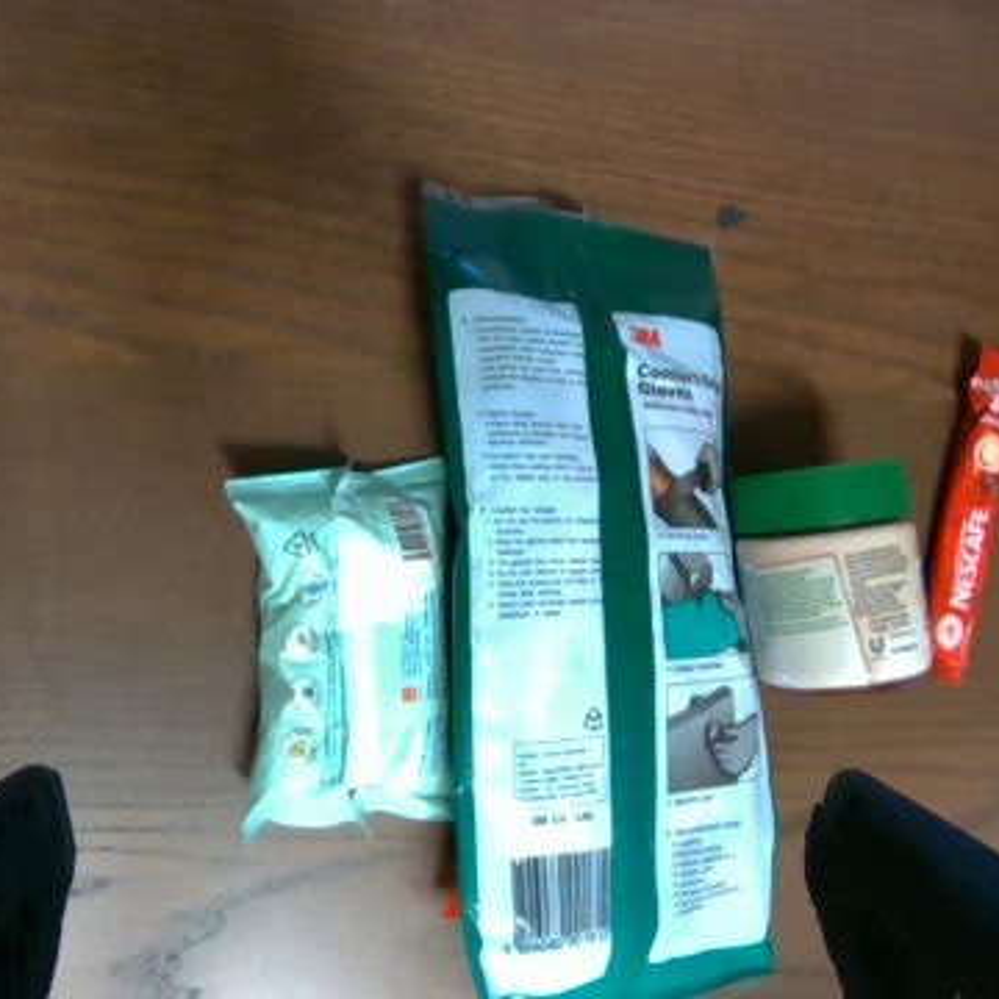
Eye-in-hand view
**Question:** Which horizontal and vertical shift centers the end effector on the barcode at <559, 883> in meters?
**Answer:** 0.041 right, then 0.170 down

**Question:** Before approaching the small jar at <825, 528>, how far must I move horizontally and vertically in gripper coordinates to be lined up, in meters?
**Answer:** 0.142 right, then 0.080 down

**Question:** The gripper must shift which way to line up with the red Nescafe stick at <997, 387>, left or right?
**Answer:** right

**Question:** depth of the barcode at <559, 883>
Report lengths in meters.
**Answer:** 0.294

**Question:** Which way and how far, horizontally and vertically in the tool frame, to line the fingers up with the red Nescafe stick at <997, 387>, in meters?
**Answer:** 0.260 right, then 0.063 down

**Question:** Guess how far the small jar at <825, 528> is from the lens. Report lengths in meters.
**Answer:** 0.325

